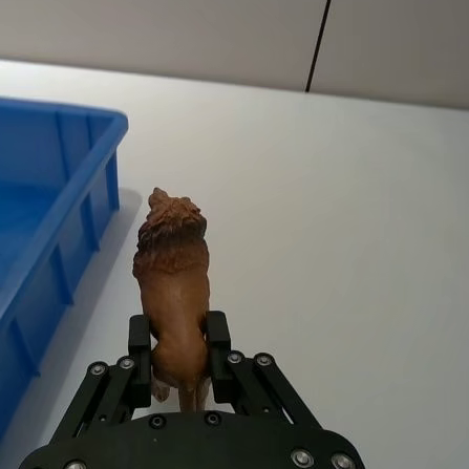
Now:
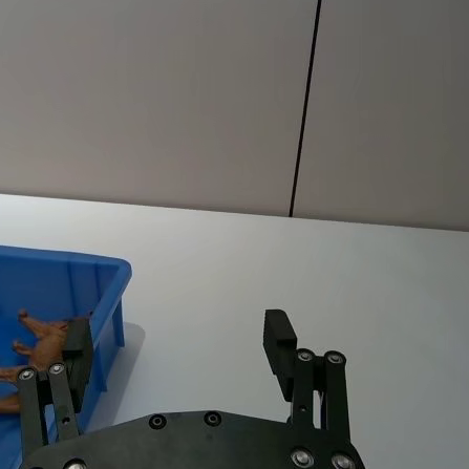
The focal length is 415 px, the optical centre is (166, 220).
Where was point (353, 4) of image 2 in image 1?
out of view
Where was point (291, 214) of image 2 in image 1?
[307, 89]
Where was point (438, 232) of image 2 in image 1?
[466, 113]
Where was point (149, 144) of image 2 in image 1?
[151, 0]
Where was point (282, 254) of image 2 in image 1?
[294, 128]
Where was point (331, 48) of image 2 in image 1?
out of view
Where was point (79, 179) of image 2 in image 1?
[72, 44]
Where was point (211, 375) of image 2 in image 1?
[211, 240]
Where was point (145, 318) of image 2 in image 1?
[142, 185]
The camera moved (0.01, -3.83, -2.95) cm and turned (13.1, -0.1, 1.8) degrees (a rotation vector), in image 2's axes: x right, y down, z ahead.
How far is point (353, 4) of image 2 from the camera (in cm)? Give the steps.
In image 1: out of view, so can't triangulate
Depth ≈ 43.4 cm
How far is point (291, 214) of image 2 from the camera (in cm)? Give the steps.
In image 1: (307, 89)
Lens distortion: small
With the camera's turn undone = (307, 89) rotated by (-13.1, 0.1, -1.8) degrees = (299, 184)
Shift in y = 184 - 214 = -30 px
Pixels from centre = 184 - 220 = -36 px
Depth = (focal length × move down - pixels from centre × move ahead) / shift = (415 × (-3.83) - (-36) × (-2.95)) / (-30) = (-1589.45 - 106.2) / (-30) = -1695.65 / (-30) = 56.5 cm
